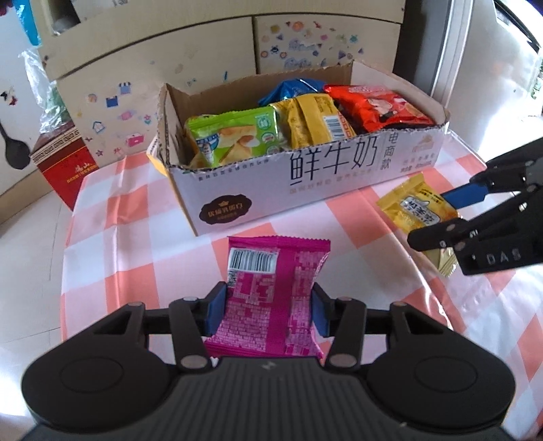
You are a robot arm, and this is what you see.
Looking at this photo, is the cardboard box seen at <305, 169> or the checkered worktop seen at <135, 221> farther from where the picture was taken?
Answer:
The checkered worktop is further.
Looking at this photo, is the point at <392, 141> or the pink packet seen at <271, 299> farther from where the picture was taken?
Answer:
The point at <392, 141> is further.
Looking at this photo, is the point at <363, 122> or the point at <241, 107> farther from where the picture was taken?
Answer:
The point at <241, 107> is further.
